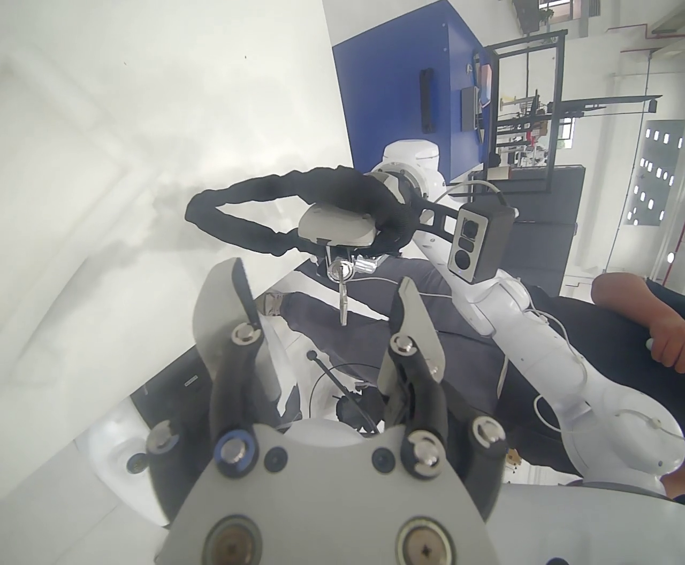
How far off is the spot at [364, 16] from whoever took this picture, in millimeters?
1526 millimeters.
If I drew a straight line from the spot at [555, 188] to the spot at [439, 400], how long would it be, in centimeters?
486.9 centimeters.
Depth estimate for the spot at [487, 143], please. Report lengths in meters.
1.103 meters.
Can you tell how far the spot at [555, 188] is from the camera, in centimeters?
349.8 centimeters.
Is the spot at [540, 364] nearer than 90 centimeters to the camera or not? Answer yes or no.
Yes.
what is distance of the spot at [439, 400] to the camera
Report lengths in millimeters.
73 millimeters.
